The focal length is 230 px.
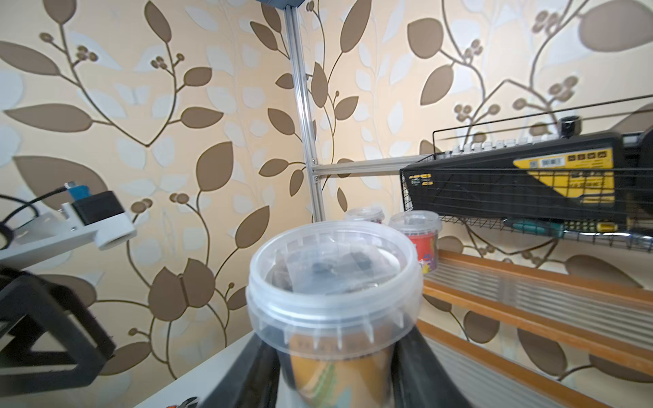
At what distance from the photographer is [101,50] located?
0.49 metres

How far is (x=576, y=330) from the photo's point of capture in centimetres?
18.3

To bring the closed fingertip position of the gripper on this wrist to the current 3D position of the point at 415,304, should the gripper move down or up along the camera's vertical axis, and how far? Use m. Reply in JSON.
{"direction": "up", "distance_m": 0.021}

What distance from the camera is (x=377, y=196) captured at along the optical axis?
653 mm

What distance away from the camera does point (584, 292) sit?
0.22 m

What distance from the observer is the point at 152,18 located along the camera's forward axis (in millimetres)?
548

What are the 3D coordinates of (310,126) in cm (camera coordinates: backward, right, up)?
(-82.7, -7.6, 24.7)

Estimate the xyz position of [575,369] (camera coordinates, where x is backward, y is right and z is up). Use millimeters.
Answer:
(-409, 439, -285)

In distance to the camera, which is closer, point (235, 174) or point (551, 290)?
point (551, 290)

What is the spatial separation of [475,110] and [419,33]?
0.20m

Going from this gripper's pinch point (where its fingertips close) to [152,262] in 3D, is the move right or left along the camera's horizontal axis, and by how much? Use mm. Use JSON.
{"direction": "left", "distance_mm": 446}

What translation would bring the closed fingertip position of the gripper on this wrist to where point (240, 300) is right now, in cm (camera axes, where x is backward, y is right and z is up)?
(-62.2, -28.7, -24.4)

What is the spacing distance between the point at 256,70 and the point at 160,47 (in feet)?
0.81

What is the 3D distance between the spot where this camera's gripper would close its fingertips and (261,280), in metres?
0.04

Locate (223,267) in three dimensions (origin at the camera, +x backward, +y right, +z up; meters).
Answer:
(-0.680, -0.321, -0.188)

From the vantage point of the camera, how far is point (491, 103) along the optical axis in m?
0.42

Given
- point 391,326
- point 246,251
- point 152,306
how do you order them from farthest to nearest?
point 246,251 → point 152,306 → point 391,326

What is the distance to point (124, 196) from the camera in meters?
0.53

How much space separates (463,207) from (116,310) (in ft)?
2.48

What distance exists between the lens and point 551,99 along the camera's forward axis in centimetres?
36.4

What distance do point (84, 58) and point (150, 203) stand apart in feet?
1.00

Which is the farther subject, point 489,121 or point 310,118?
point 310,118

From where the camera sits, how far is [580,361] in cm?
40.3

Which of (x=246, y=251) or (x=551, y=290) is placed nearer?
(x=551, y=290)

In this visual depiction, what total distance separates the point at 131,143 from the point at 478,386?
776mm

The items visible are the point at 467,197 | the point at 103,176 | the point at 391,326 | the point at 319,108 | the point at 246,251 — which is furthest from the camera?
the point at 319,108

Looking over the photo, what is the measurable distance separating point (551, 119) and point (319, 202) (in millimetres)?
659
